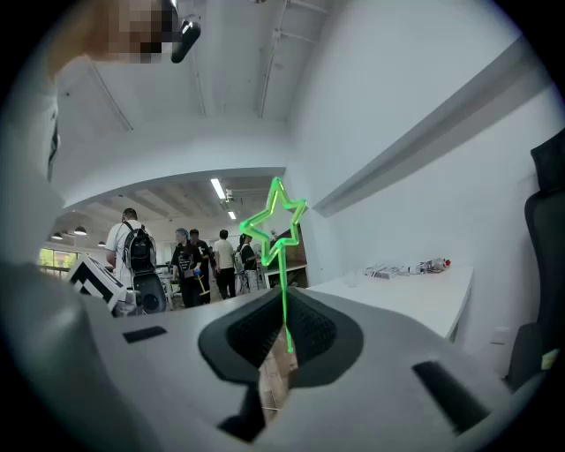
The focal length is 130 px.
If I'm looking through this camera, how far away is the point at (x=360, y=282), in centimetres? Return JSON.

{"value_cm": 74.1}

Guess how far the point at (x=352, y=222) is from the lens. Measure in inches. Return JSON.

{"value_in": 45.7}

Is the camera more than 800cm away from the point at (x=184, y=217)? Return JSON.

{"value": false}

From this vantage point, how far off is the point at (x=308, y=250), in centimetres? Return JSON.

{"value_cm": 176.6}

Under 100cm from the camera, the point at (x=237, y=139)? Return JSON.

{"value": false}

